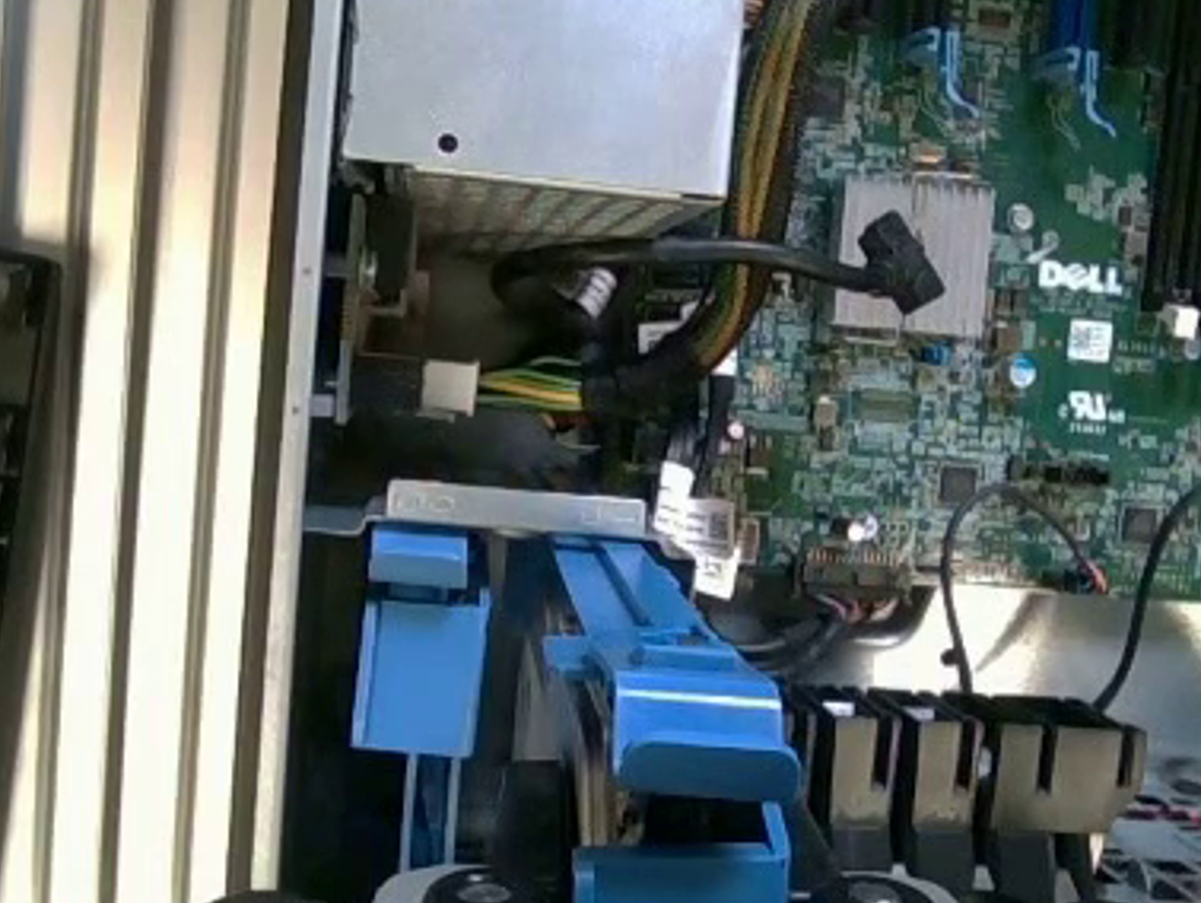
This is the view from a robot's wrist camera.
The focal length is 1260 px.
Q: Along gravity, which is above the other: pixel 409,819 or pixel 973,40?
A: pixel 409,819
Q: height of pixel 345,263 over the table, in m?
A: 0.139 m
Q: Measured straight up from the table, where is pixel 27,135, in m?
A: 0.000 m
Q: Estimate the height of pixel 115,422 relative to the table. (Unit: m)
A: 0.000 m
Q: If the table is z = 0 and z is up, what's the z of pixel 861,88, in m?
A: 0.017 m
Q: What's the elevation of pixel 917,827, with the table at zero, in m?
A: 0.085 m
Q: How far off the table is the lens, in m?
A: 0.358 m
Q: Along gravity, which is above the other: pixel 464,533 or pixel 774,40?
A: pixel 464,533
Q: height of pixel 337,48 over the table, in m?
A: 0.165 m
